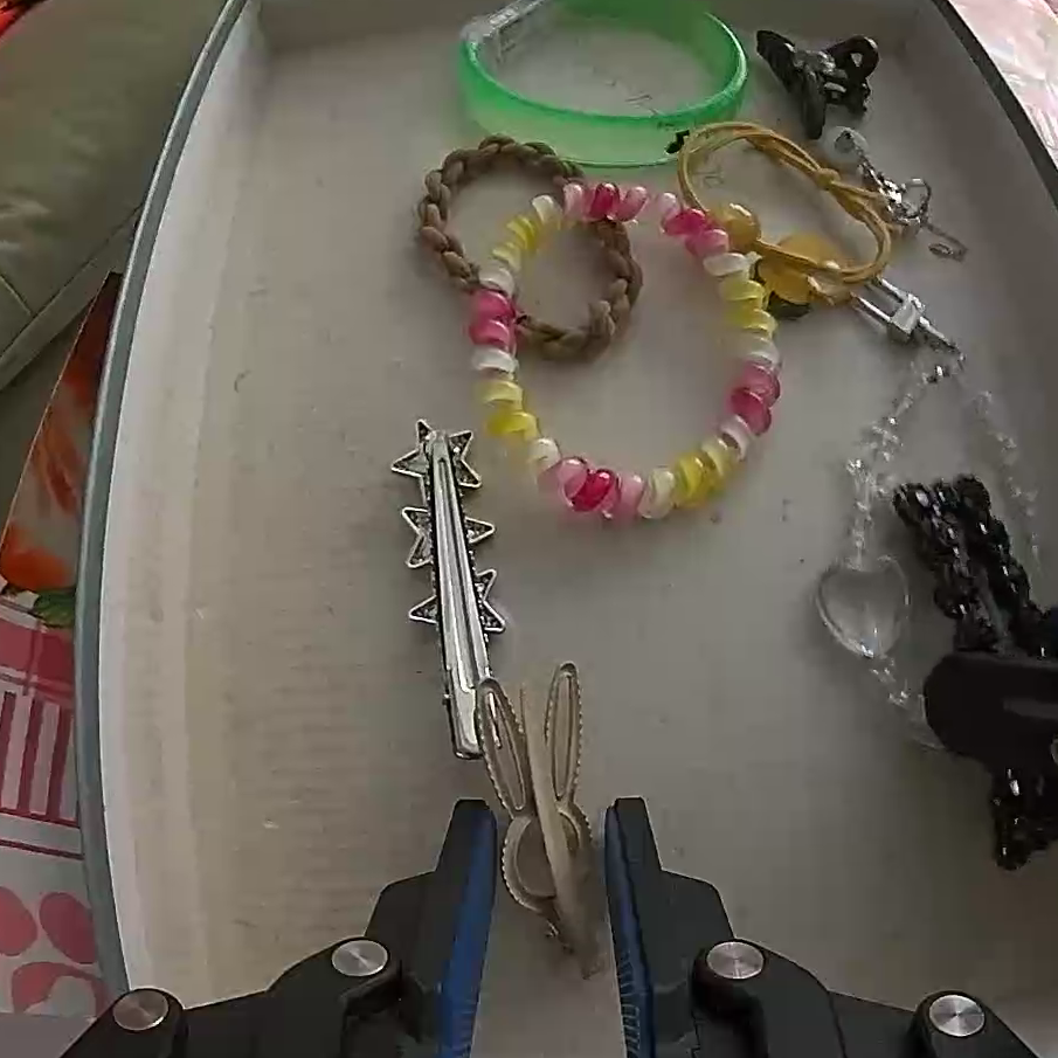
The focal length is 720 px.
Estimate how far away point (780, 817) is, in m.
0.13
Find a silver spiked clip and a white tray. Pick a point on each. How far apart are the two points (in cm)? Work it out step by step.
Silver spiked clip: at (458, 604), depth ≈ 12.8 cm
White tray: at (269, 763), depth ≈ 13.1 cm
Difference across the image ≈ 4.9 cm
Depth difference = 13.1 - 12.8 = 0.3 cm
Straight-line distance = √(difference across the image² + depth difference²) = √(4.9² + 0.3²) = 4.9 cm
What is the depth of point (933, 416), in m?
0.14
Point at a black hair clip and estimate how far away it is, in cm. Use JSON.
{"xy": [822, 77], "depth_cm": 14.1}
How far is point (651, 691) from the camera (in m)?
0.13
